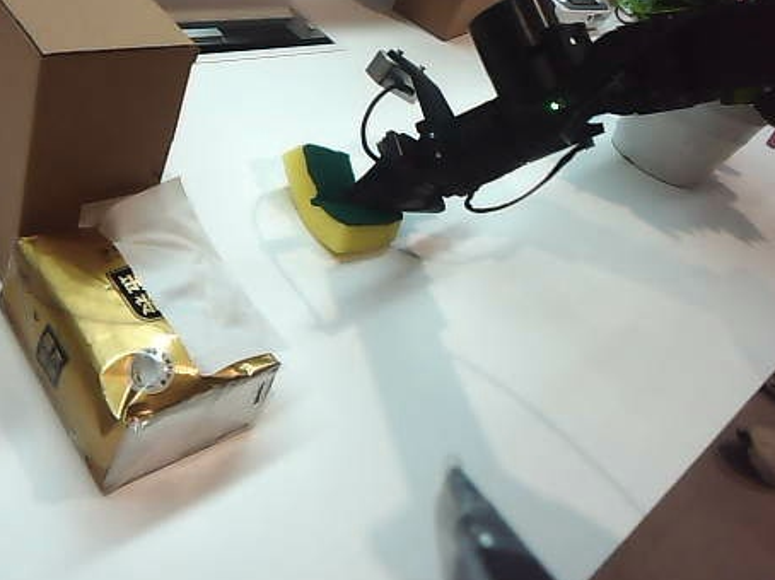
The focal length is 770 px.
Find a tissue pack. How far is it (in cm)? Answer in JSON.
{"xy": [139, 408], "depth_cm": 37.2}
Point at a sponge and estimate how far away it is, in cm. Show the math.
Location: (321, 173)
Edge pixels: (290, 152), (377, 248)
Apparent size = sqrt((377 - 290)^2 + (248 - 152)^2) = 130 px
Real size: about 10.5 cm
Distance from the camera = focal length * real size / apparent size = 770 * 10.5 / 130 = 62.2 cm
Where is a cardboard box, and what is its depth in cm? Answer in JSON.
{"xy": [36, 67], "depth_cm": 37.8}
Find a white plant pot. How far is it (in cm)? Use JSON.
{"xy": [676, 147], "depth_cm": 89.8}
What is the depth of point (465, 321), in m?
0.599
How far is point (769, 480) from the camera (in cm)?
176.9
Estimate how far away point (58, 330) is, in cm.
40.3
